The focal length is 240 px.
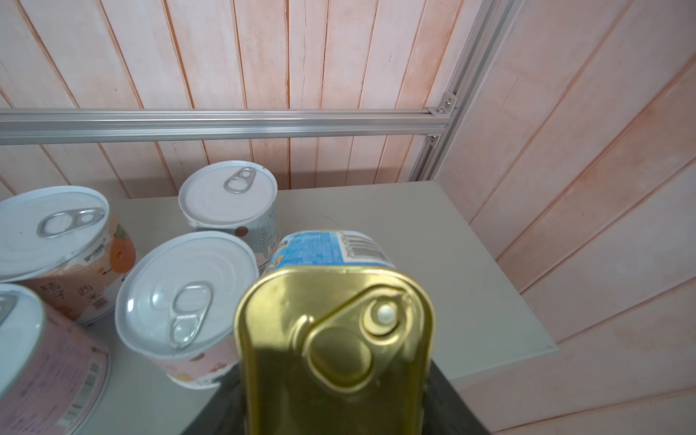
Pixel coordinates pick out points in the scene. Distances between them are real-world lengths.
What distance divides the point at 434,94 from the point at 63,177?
61.5 cm

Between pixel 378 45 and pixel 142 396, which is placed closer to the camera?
pixel 142 396

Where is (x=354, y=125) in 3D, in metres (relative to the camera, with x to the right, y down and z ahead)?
(0.038, -0.133, 0.395)

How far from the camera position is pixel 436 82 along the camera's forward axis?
41.0 cm

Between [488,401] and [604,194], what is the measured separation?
385 millimetres

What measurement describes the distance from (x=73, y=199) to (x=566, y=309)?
1.721ft

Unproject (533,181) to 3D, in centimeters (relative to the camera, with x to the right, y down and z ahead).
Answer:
(28.0, -4.0, 33.5)

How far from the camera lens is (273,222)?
0.206 m

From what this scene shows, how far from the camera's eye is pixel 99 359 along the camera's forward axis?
0.498 ft

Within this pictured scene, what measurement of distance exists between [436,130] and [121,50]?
1.528ft

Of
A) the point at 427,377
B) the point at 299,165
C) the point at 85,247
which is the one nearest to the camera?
the point at 427,377

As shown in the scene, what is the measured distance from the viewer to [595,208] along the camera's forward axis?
0.277m

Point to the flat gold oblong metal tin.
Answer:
(335,338)

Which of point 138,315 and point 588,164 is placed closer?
point 138,315

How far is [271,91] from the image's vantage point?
368mm

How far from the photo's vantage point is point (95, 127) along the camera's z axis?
1.021ft

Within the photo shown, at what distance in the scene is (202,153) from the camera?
407 millimetres

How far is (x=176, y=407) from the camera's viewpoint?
0.495 feet
